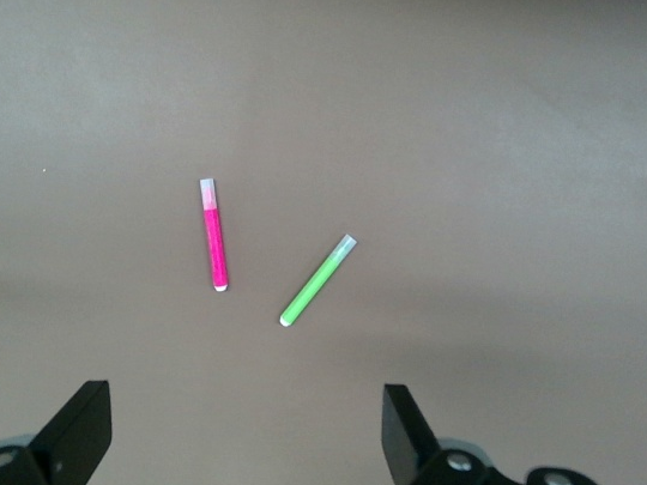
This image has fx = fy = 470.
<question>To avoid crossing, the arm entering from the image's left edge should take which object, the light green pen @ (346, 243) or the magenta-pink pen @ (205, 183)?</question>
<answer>the magenta-pink pen</answer>
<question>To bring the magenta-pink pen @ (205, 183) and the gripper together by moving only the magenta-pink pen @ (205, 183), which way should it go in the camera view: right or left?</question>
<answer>right</answer>
